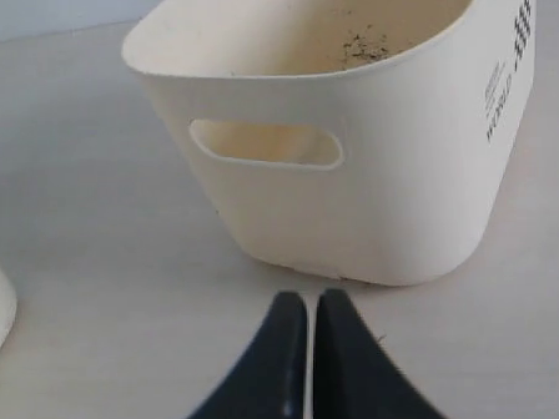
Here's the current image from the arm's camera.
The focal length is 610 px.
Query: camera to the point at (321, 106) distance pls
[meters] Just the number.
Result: 0.244
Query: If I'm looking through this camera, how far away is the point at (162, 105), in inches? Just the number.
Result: 11.8
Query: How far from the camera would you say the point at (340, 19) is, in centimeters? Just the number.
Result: 48.3
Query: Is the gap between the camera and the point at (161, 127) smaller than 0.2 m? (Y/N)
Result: N
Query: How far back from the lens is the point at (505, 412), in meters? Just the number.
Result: 0.265
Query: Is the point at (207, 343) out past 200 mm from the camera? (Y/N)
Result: Y
